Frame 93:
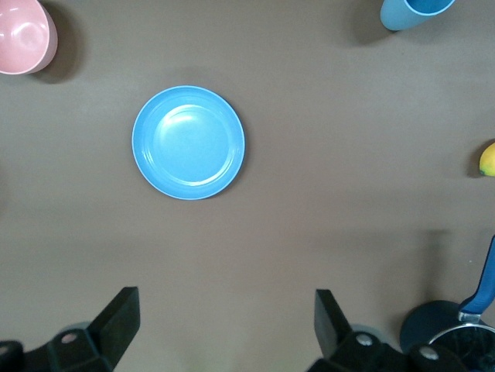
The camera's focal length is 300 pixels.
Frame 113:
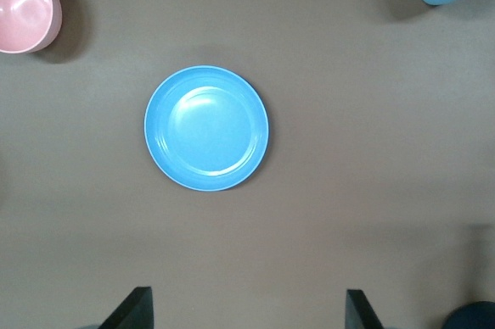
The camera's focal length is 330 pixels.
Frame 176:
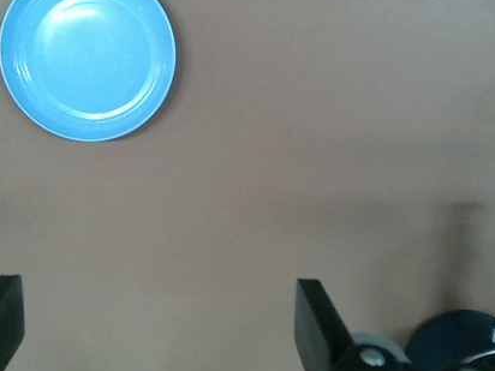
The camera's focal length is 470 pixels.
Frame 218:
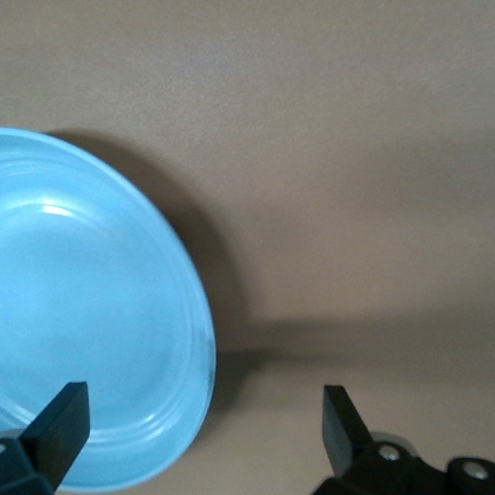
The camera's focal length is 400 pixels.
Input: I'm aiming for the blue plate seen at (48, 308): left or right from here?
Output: From what I can see, left.
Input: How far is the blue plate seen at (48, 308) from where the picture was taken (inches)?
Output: It's roughly 8.6 in from the lens.
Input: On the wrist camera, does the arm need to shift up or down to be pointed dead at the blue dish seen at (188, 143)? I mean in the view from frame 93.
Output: In the picture, up.
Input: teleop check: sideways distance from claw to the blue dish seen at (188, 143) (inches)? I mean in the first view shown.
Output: It comes to 3.8 in to the left.
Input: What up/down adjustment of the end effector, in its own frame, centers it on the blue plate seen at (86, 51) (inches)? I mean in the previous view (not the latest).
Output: 3.7 in up in the wrist view.
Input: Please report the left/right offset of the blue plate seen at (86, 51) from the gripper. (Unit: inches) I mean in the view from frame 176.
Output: 4.3 in to the left, roughly.
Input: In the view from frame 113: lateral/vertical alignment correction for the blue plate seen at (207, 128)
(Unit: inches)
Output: Roughly 3.7 in to the left and 3.8 in up.
